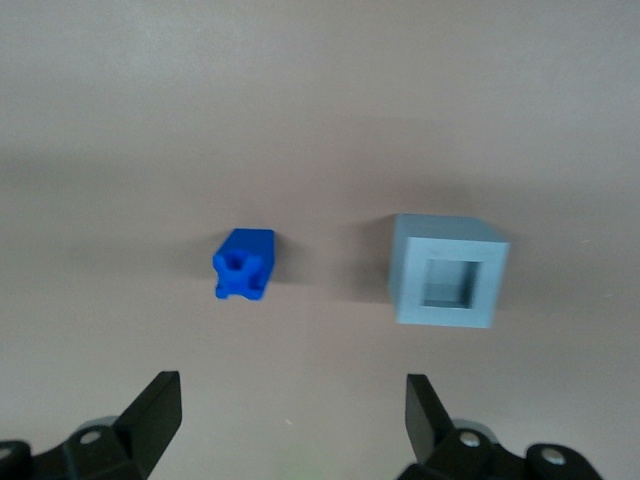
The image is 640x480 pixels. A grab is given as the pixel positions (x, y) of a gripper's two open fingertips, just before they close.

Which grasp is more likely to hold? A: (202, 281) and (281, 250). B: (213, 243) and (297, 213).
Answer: A

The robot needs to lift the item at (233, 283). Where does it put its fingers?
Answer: [[207, 266], [276, 269]]

